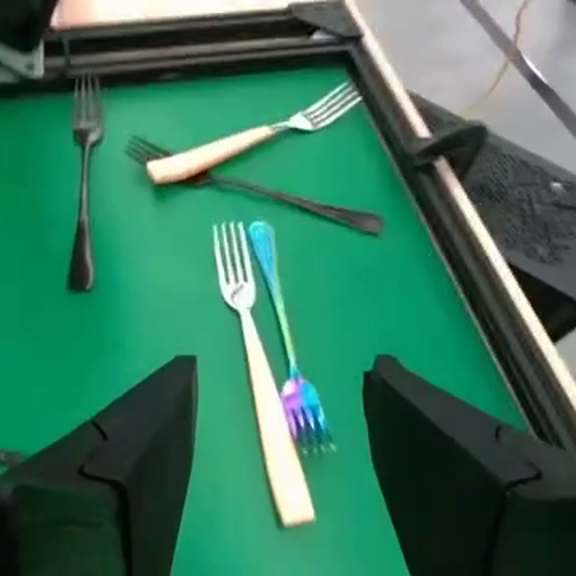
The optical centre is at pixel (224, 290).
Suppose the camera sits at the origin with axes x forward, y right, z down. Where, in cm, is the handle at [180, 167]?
(41.4, -3.8, -9.9)
